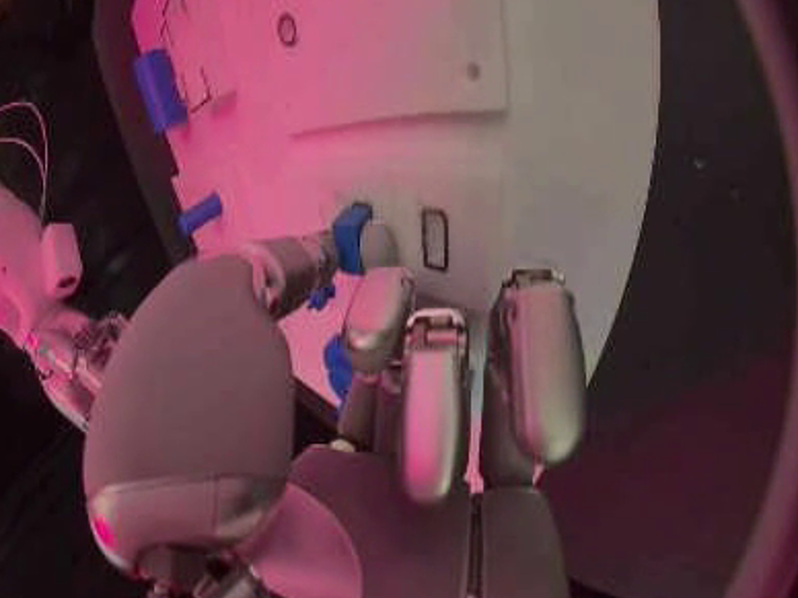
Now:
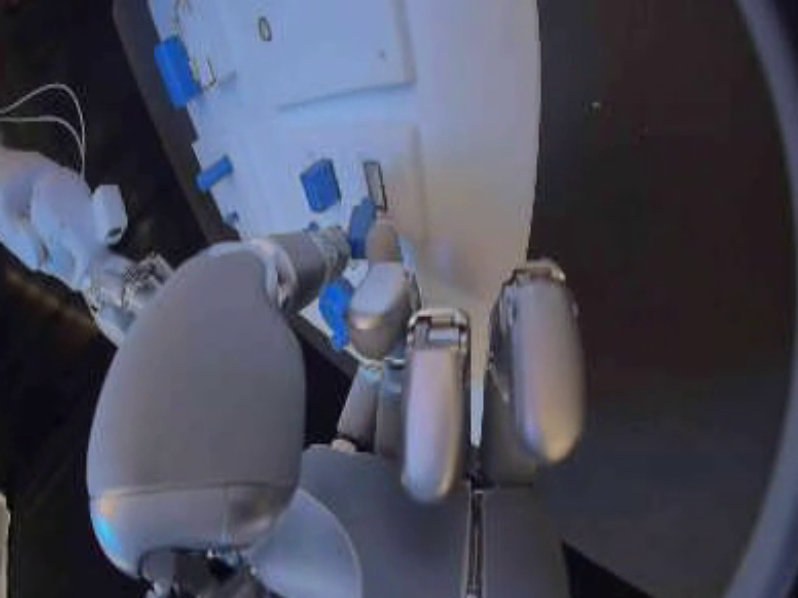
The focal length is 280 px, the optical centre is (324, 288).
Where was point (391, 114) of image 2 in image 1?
[468, 150]
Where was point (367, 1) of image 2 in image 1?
out of view
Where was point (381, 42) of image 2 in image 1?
[471, 53]
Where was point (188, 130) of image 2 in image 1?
[167, 161]
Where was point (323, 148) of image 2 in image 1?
[358, 189]
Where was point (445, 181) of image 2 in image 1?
[527, 239]
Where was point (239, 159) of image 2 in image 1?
[232, 197]
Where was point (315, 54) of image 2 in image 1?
[365, 62]
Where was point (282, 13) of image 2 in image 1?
[318, 7]
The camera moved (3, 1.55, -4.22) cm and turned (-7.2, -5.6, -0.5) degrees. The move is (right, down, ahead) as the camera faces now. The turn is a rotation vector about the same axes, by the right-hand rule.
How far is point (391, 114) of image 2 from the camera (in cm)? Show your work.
Same point in image 1: (468, 150)
Lens distortion: too large to triangulate
Estimated depth ≈ 12.1 cm
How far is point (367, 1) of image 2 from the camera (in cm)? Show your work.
Same point in image 1: out of view, so can't triangulate
Estimated depth ≈ 9.3 cm
